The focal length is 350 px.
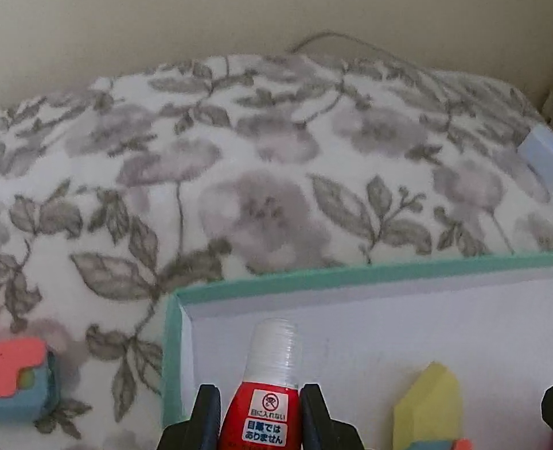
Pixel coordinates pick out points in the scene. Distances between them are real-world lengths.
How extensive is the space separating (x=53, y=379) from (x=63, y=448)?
36 millimetres

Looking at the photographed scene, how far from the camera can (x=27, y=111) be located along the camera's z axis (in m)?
0.292

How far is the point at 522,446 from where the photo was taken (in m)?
0.128

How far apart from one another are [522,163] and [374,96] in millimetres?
148

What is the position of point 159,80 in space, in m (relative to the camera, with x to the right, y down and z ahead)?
(-0.105, -0.141, 0.301)

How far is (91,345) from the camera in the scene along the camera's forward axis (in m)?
0.158

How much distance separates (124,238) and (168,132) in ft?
0.316

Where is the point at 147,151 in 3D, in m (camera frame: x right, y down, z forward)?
(-0.091, -0.056, 0.240)

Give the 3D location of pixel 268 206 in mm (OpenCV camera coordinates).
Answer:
(-4, -11, 210)

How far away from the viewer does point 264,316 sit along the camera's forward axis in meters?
0.166

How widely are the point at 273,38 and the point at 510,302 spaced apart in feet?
1.080

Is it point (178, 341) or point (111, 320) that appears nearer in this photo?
point (178, 341)

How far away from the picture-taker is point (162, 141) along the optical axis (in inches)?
9.68

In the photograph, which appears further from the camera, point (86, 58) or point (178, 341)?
point (86, 58)

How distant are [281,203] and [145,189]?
8.6 cm

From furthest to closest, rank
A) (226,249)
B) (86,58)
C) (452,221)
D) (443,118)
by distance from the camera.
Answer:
(86,58) > (443,118) > (452,221) > (226,249)

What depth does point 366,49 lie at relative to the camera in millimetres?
358

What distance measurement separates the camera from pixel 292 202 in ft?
0.699

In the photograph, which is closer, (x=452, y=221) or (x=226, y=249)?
(x=226, y=249)

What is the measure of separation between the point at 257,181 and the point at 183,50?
224 mm

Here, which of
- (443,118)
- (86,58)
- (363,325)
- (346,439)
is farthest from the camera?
(86,58)

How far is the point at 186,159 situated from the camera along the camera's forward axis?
0.234m

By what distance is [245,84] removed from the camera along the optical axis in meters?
0.293
